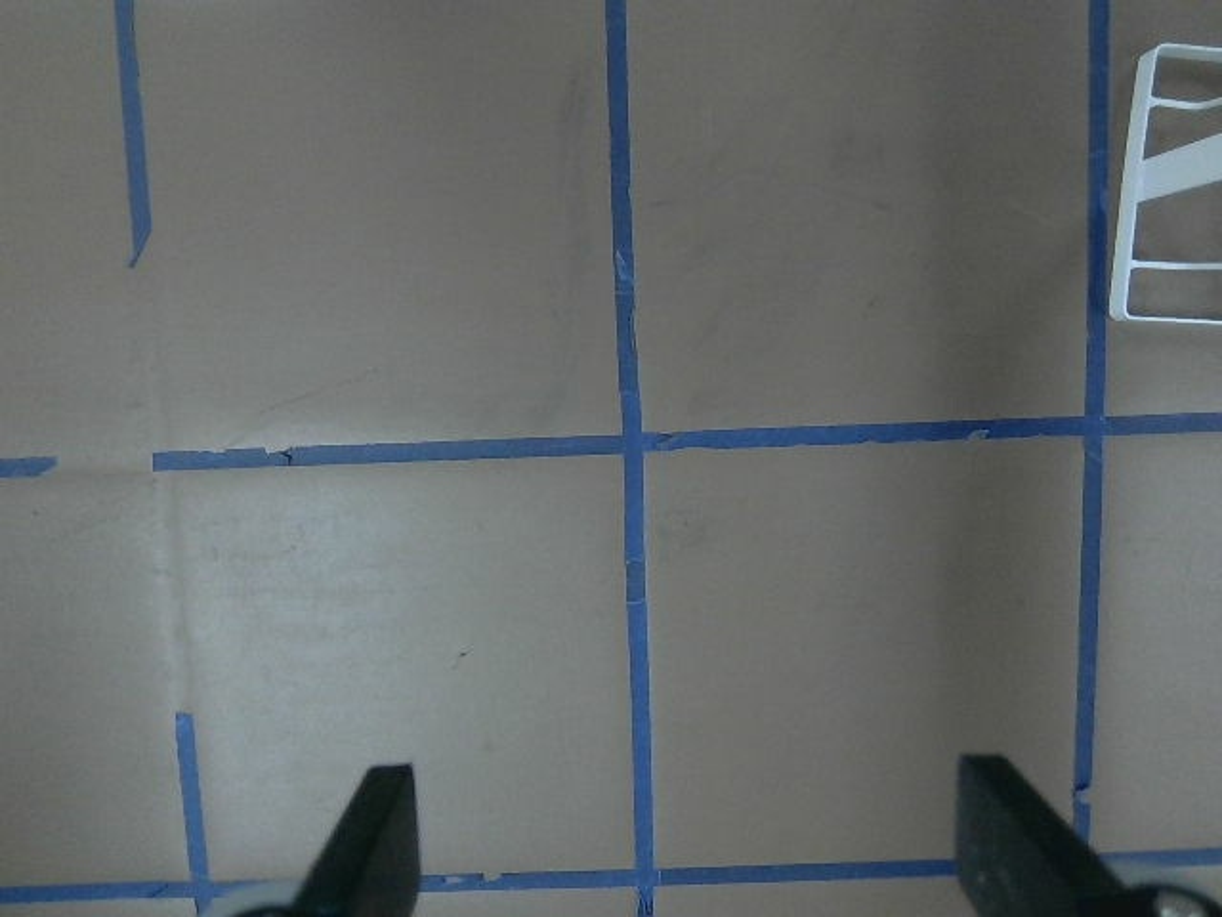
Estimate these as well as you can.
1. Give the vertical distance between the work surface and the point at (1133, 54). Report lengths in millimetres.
0 millimetres
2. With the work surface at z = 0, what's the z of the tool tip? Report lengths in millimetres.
307 millimetres
